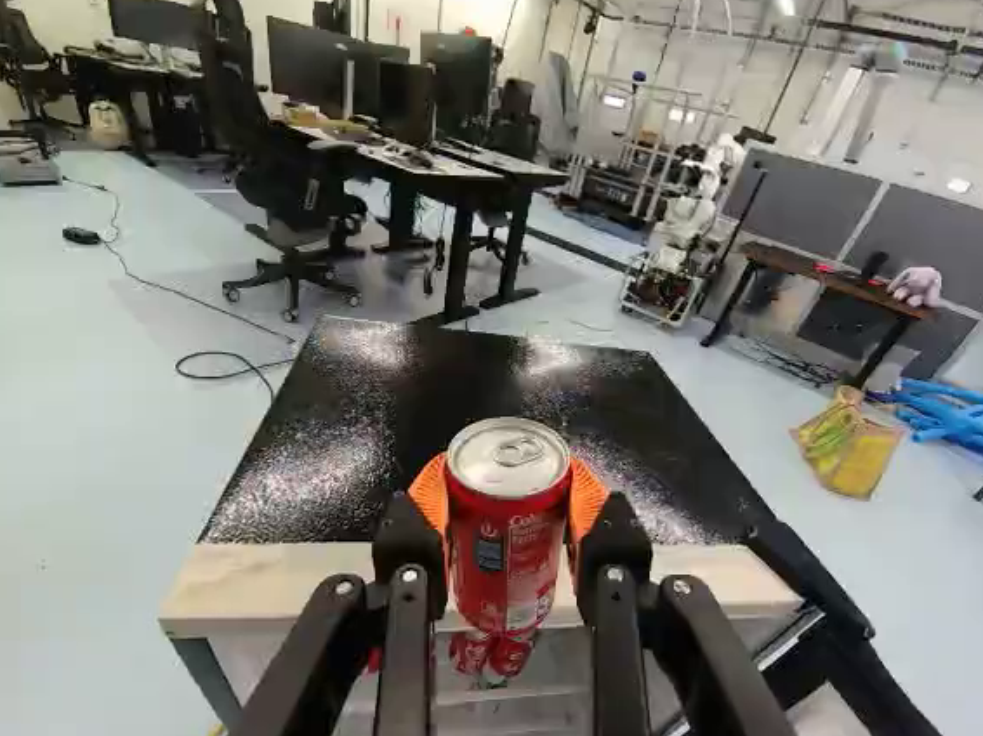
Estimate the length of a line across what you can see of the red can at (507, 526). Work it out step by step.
Physical size ~ 10.8 cm
Edges: (507, 419), (507, 632)
Size in the image = 632 - 419 = 213 px
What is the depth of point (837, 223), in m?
2.680
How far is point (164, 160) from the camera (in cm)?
388.7
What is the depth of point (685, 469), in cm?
42.2
